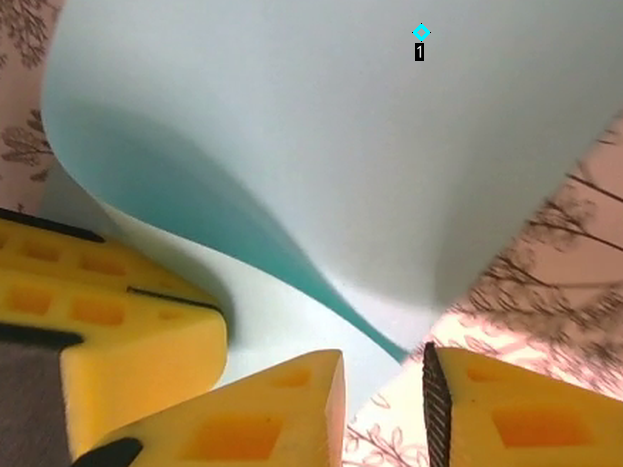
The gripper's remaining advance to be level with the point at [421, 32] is 2.2 cm.
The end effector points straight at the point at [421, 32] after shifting 0.6 cm to the right and 5.2 cm up.
